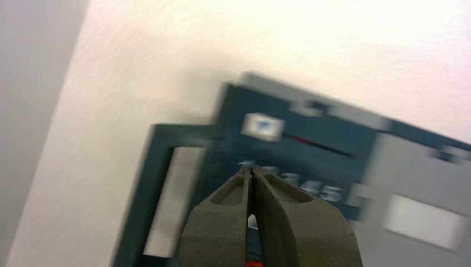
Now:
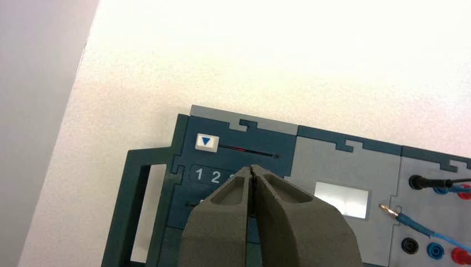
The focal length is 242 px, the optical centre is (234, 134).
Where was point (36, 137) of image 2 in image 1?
[36, 86]
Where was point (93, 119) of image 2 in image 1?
[107, 71]
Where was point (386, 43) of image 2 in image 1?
out of view
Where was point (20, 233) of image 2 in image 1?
[19, 200]
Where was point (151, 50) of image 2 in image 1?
out of view
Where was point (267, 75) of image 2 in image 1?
[337, 37]
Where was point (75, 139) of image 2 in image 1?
[84, 94]
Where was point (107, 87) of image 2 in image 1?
[127, 30]
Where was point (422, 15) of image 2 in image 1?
out of view
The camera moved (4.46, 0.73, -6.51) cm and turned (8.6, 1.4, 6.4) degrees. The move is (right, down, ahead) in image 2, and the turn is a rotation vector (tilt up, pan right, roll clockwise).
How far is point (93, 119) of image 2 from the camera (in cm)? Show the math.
Same point in image 1: (107, 71)
Lens distortion: small
Without the rotation = (107, 71) rotated by (-8.6, -1.4, -6.4) degrees = (98, 123)
Parallax in x = 98 − 93 = 5 px, too small to triangulate
Estimated depth ≈ 30.9 cm
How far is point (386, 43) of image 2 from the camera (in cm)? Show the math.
Same point in image 1: out of view, so can't triangulate
Estimated depth ≈ 33.2 cm
